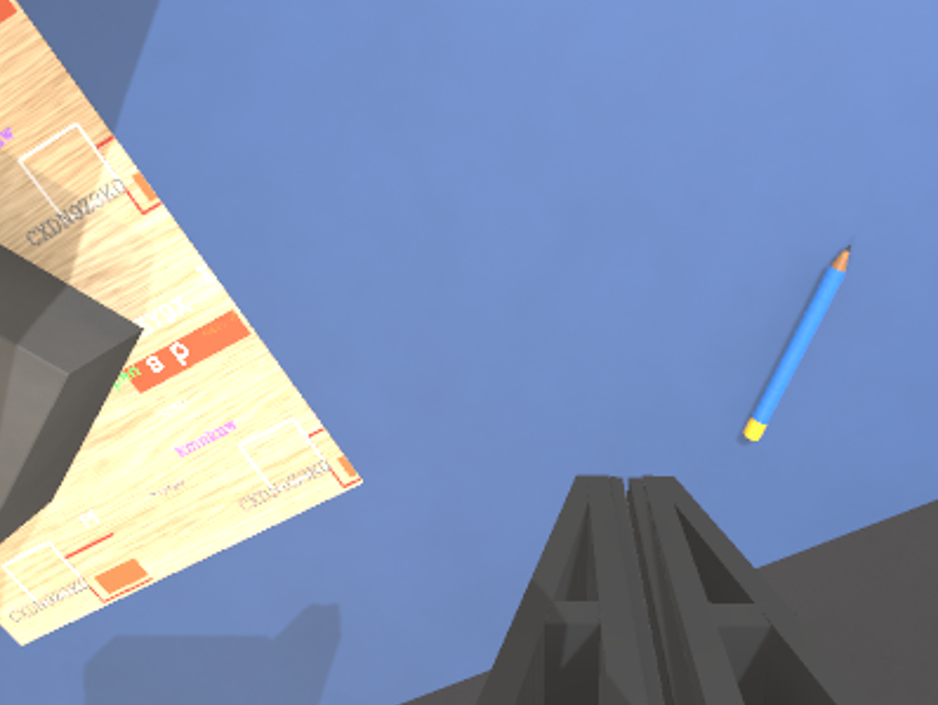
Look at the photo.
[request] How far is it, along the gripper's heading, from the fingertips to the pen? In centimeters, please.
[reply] 24.4 centimetres.
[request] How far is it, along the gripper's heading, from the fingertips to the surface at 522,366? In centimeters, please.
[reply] 25.7 centimetres.
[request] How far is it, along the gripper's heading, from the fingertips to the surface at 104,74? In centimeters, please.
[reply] 25.0 centimetres.
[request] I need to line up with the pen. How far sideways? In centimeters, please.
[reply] 11.4 centimetres to the right.
